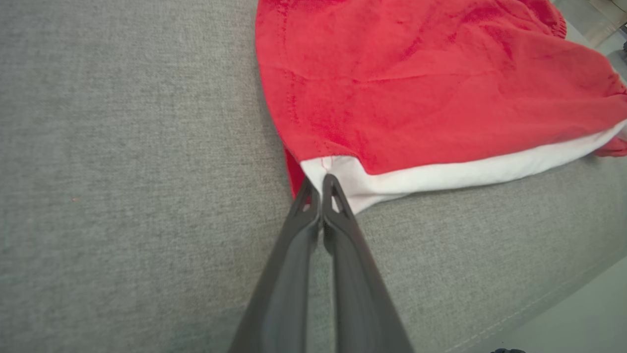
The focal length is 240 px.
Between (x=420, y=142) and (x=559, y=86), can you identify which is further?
(x=559, y=86)

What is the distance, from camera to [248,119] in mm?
108

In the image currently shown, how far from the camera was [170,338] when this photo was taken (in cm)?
7.9

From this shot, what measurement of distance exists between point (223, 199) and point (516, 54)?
0.24 meters

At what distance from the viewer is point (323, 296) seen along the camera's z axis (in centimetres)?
9.9

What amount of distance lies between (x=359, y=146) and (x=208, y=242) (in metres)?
0.08

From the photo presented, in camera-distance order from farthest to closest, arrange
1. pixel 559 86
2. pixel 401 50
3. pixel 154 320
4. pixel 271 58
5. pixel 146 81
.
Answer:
pixel 559 86 → pixel 401 50 → pixel 271 58 → pixel 146 81 → pixel 154 320

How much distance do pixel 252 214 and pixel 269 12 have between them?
110mm

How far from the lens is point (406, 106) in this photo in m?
0.14

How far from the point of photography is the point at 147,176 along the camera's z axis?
0.292 ft

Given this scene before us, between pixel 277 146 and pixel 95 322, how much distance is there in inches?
3.43

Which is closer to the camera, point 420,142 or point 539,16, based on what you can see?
point 420,142

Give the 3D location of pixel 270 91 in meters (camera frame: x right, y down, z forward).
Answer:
(-0.020, -0.041, 0.113)

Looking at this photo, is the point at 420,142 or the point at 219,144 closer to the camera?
the point at 219,144

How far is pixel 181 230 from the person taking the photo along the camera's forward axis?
8.8 cm

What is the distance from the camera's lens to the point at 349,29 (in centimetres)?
13.7

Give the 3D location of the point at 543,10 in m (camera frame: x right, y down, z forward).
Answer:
(0.211, -0.152, 0.203)

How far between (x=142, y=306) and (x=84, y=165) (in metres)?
0.05

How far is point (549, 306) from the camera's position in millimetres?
140

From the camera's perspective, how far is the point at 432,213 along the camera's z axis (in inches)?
4.87

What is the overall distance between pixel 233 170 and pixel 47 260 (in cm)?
6.6

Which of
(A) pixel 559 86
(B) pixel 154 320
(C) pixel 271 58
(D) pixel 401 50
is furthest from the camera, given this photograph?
(A) pixel 559 86

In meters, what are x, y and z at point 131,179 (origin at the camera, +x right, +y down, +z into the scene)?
(-0.067, 0.001, 0.087)
